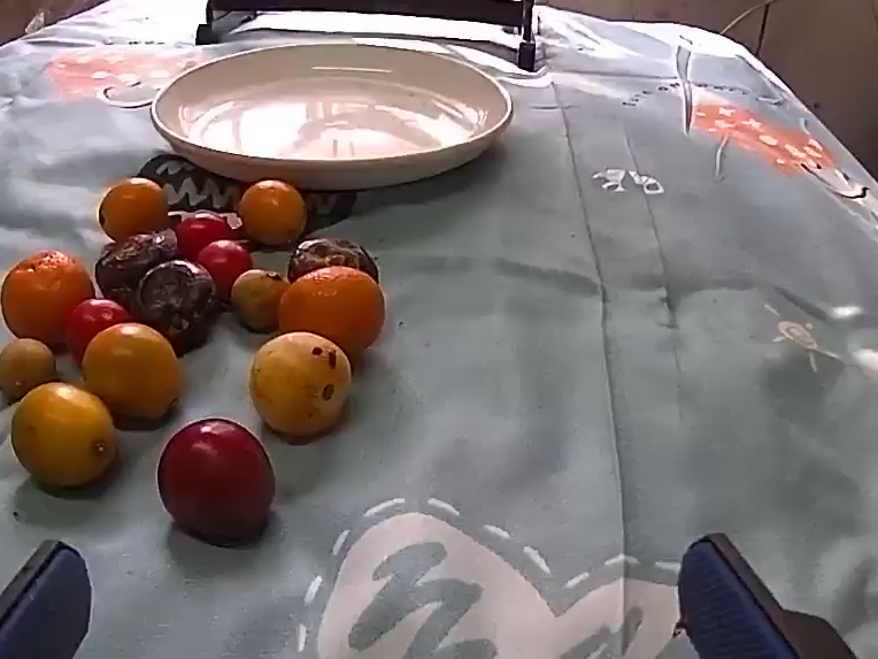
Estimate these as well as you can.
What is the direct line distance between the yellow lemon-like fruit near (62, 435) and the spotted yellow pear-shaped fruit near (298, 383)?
8.7 centimetres.

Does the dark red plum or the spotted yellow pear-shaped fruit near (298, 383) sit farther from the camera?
The spotted yellow pear-shaped fruit.

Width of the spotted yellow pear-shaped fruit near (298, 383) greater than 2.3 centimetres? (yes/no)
Yes.

